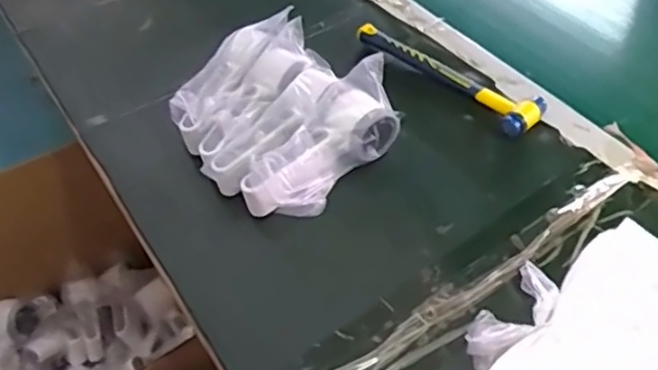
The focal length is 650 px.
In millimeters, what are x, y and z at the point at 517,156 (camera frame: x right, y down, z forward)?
(192, -29, 655)

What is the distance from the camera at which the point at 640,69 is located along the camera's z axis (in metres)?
1.575

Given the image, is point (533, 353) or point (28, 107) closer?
point (533, 353)

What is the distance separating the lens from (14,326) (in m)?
0.937

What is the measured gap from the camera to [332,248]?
1.998 feet

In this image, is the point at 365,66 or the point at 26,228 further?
the point at 26,228

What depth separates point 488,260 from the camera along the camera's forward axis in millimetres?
572

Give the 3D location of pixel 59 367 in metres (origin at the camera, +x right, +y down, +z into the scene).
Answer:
(-0.385, 0.262, 0.982)

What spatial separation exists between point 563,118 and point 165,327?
2.192 ft

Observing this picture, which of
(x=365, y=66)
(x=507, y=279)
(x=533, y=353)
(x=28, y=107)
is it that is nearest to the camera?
(x=533, y=353)

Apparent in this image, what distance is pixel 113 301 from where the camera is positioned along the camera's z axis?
1.014 m

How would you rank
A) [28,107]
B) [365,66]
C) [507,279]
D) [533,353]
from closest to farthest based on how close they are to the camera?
[533,353] → [507,279] → [365,66] → [28,107]

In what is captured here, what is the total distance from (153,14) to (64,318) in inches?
17.89

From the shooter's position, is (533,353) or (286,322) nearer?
(533,353)

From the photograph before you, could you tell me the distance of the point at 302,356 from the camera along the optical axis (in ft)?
1.753

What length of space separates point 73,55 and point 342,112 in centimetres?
40.0

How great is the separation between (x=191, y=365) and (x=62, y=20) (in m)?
0.490

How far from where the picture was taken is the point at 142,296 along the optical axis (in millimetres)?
1019

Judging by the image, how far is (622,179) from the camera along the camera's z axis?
608 mm

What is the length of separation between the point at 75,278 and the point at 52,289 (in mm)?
35

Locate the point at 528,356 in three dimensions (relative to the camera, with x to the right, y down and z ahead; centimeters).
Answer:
(14.3, 12.3, 46.7)

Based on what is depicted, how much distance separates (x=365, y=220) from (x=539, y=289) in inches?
7.48

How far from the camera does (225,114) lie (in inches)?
25.88
